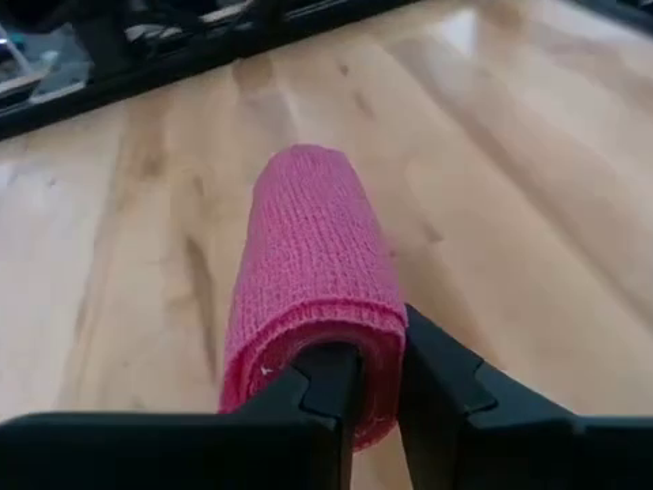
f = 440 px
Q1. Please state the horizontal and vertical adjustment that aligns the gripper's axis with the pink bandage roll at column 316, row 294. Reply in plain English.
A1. It needs 1.4 centimeters left and 1.8 centimeters up.

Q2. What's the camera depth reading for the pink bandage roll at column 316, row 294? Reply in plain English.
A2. Around 8.6 centimeters.

